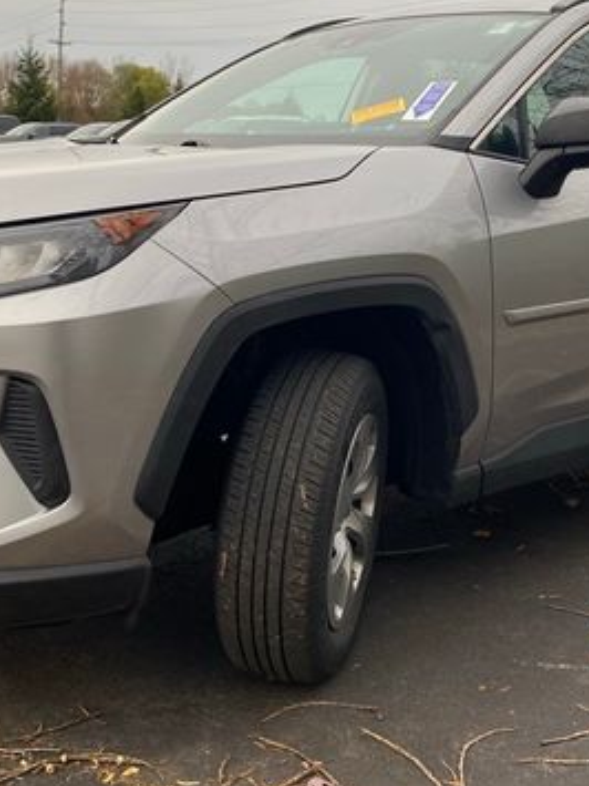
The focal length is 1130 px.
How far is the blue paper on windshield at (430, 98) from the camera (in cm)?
314.6
